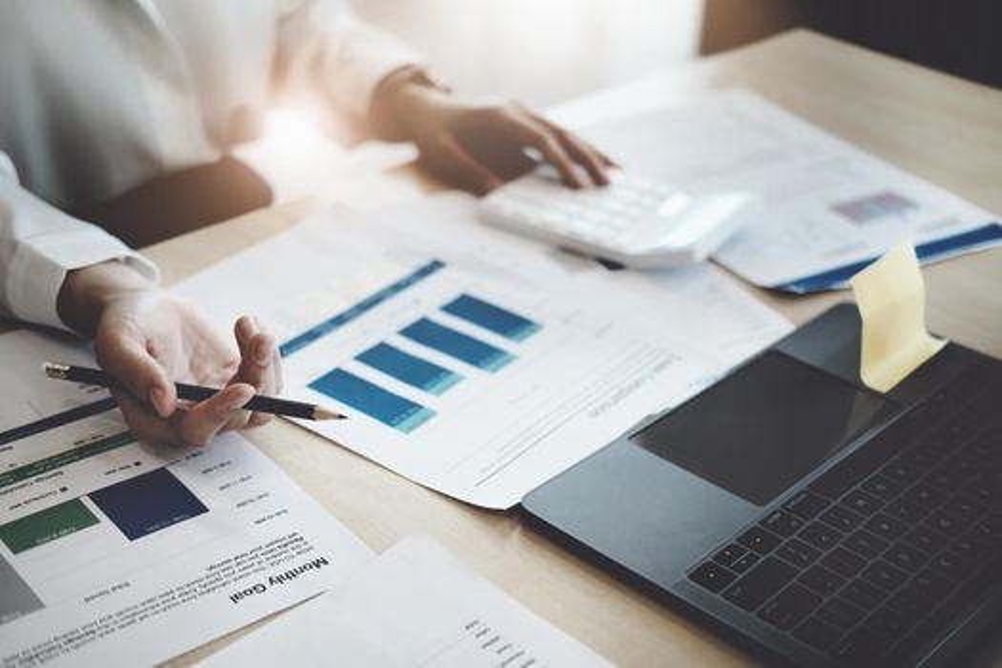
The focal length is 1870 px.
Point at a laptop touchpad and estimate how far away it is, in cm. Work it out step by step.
Pixel: (764, 426)
Edge pixels: (630, 439), (888, 399)
Span in the image = sqrt((888 - 630)**2 + (439 - 399)**2) = 261 px
Physical span ~ 12.8 cm
Distance = focal length * physical span / span in the image = 1870 * 12.8 / 261 = 91.7 cm
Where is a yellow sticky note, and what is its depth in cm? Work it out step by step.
Pixel: (892, 319)
Edge pixels: (888, 390), (896, 247)
Span in the image = sqrt((896 - 888)**2 + (390 - 247)**2) = 143 px
Physical span ~ 7.3 cm
Distance = focal length * physical span / span in the image = 1870 * 7.3 / 143 = 95.5 cm
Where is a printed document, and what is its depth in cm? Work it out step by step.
Pixel: (472, 346)
Edge pixels: (180, 289), (770, 340)
Span in the image = sqrt((770 - 180)**2 + (340 - 289)**2) = 592 px
Physical span ~ 31.4 cm
Distance = focal length * physical span / span in the image = 1870 * 31.4 / 592 = 99.2 cm
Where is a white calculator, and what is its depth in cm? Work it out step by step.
Pixel: (617, 218)
Edge pixels: (480, 205), (735, 228)
Span in the image = sqrt((735 - 480)**2 + (228 - 205)**2) = 256 px
Physical span ~ 15.2 cm
Distance = focal length * physical span / span in the image = 1870 * 15.2 / 256 = 111.0 cm
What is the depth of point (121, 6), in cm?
122.2
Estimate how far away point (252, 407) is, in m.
0.90
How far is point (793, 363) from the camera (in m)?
0.97
